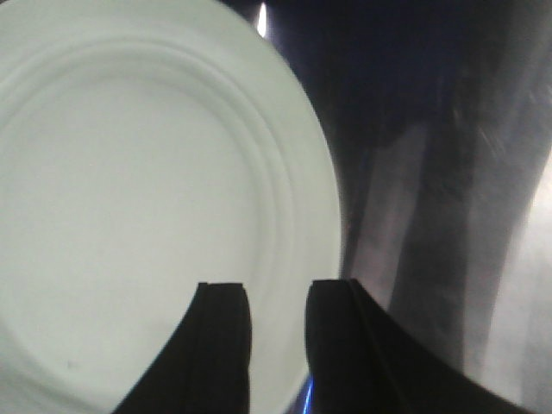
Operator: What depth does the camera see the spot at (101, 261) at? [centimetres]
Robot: About 20.8 cm
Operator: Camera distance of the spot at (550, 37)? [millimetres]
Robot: About 190 mm
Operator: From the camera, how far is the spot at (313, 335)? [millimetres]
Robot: About 91 mm
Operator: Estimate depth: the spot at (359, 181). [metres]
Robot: About 0.195 m
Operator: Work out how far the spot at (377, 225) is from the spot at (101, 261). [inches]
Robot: About 5.2 in
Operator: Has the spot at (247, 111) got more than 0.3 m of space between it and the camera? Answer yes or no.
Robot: No
